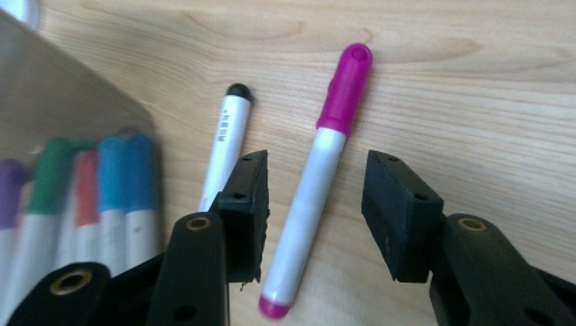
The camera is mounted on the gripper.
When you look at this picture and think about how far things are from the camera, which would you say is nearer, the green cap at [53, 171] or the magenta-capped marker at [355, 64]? the magenta-capped marker
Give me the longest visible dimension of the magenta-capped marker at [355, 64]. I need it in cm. 4.6 centimeters
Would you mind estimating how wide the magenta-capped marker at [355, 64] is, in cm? 1.6 centimeters
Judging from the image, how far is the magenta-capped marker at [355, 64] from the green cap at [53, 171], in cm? 18.3 centimeters
